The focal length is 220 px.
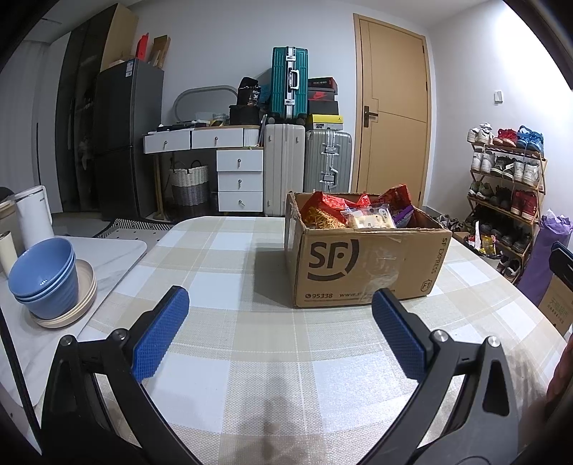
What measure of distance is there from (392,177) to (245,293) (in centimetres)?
304.0

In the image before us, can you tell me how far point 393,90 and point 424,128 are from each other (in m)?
0.74

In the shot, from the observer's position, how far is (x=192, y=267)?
16.17 inches

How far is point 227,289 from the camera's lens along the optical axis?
0.35 meters

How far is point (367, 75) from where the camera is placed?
7.455ft

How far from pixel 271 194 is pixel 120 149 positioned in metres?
1.68

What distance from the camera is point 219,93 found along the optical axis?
2.14m

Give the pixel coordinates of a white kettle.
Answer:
[32, 215]

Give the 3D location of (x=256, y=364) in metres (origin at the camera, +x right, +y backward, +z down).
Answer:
(-0.029, -0.219, 0.164)

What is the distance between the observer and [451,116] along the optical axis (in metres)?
2.08

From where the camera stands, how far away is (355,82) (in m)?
2.31

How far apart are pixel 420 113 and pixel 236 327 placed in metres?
3.53

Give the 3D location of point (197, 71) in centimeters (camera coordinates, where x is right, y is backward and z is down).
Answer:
(-103.6, -209.7, -189.7)

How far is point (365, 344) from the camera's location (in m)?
0.24

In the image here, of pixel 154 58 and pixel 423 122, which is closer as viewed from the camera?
pixel 154 58

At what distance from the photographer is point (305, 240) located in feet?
0.89

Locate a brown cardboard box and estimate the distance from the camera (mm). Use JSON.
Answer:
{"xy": [365, 264], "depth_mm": 279}

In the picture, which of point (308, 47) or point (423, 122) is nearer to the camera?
point (308, 47)

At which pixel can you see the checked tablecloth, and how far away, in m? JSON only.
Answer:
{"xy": [251, 343], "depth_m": 0.250}

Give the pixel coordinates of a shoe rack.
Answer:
(505, 186)
